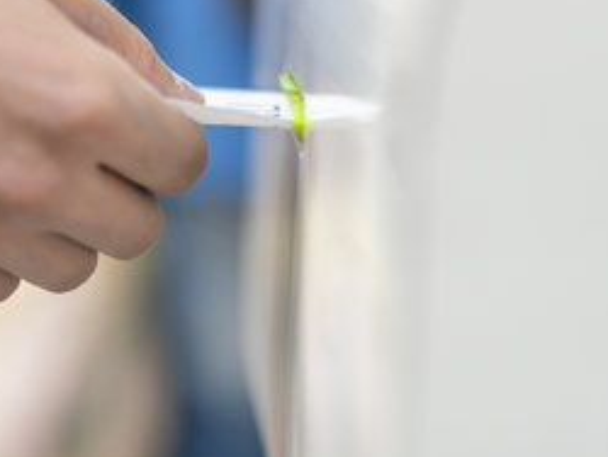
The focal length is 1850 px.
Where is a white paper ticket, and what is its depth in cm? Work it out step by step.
Position in the image: (276, 108)
Edges: (171, 100), (378, 113)
Size in pixels = √((378 − 171)² + (113 − 100)²) = 207 px
Actual size ≈ 4.7 cm
Depth = focal length × actual size ÷ size in pixels = 1850 × 4.7 ÷ 207 = 42.0 cm
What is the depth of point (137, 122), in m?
0.40
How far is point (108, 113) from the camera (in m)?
0.39
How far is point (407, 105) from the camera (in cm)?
34.7
